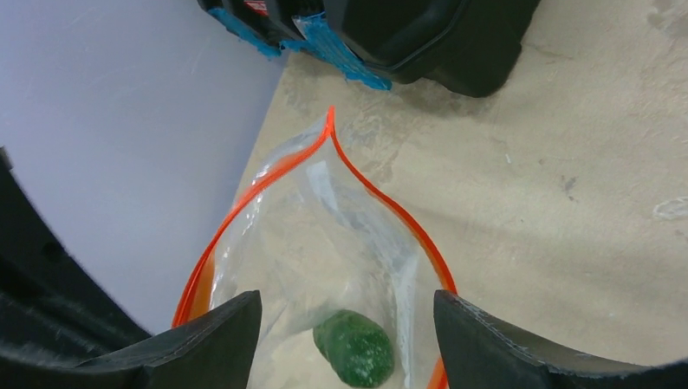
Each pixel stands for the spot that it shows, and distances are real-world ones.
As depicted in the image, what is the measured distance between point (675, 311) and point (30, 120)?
65.2 centimetres

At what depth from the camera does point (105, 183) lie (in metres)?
0.534

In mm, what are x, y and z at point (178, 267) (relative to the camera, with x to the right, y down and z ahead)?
(-281, 123, 635)

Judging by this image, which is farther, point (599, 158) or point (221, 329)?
point (599, 158)

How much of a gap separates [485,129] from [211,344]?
0.977 ft

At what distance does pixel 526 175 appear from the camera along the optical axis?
0.960 ft

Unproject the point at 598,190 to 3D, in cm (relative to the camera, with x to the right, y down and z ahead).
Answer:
(17.5, -0.3, 25.5)

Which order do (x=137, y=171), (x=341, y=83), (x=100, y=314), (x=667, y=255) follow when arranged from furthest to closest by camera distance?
(x=137, y=171)
(x=341, y=83)
(x=667, y=255)
(x=100, y=314)

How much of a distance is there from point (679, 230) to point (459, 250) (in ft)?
0.475

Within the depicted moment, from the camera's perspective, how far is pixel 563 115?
0.284 metres

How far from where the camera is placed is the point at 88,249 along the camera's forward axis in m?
0.546

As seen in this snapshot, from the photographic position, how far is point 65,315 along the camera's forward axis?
0.124 meters

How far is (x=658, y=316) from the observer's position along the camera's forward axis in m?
0.215

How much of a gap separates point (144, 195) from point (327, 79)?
1.065ft

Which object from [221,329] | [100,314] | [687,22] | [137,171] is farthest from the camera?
[137,171]

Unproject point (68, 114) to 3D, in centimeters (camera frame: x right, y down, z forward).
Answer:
(-35.4, -10.2, 48.7)

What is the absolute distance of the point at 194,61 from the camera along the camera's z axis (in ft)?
1.819

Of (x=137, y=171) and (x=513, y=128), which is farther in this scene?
(x=137, y=171)

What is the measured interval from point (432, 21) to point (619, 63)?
14.2 cm

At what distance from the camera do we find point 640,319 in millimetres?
221

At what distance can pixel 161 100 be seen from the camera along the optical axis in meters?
0.544

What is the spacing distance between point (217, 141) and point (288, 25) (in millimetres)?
329
